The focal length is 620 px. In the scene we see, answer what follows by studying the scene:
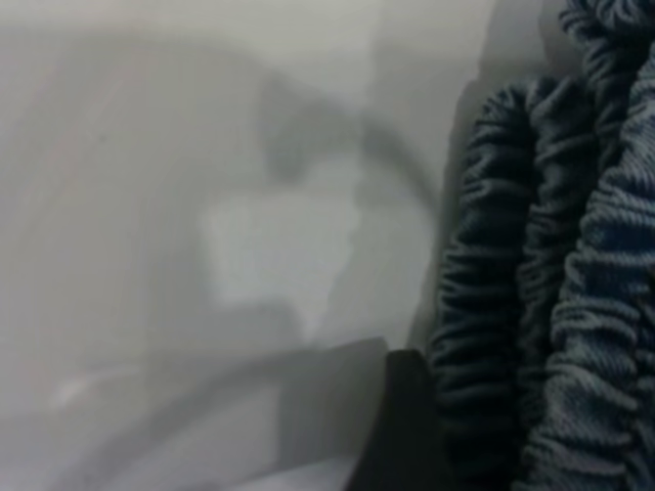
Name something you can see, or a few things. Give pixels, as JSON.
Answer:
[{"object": "ruffled elastic waistband", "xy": [599, 317]}]

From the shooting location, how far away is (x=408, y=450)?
9.0 centimetres

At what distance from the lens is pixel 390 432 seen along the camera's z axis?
9.6cm

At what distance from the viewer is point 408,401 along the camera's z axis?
104 mm

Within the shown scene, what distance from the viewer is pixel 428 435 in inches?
3.76
